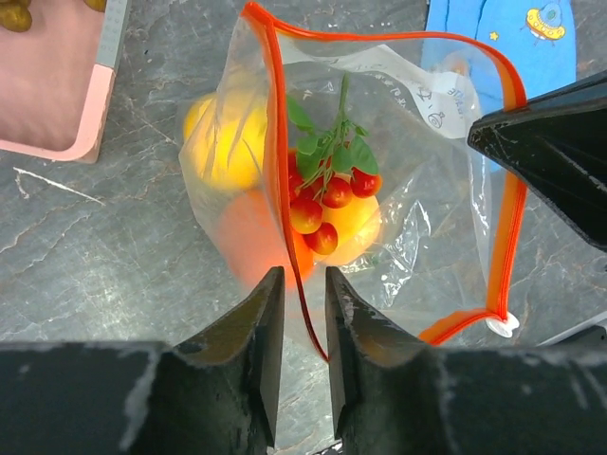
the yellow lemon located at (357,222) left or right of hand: right
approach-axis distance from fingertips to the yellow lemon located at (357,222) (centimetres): 11
